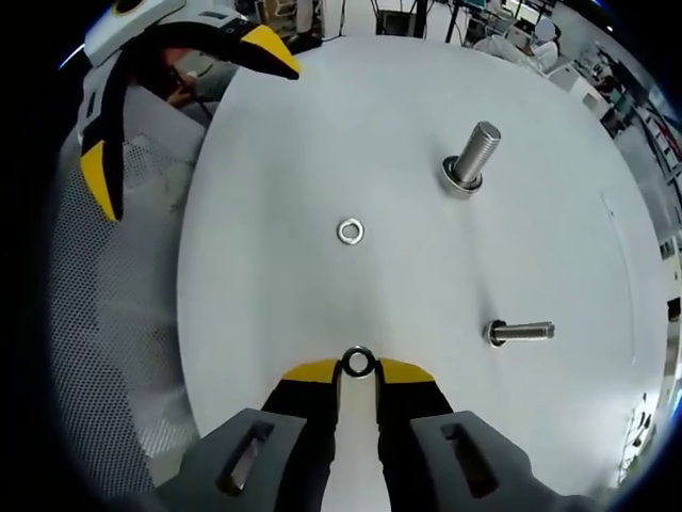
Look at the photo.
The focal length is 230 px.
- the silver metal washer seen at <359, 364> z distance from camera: 12.5 cm
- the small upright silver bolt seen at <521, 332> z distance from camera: 9.8 cm
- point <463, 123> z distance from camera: 19.4 cm
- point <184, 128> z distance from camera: 18.1 cm
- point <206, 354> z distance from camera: 13.3 cm
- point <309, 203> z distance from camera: 16.4 cm
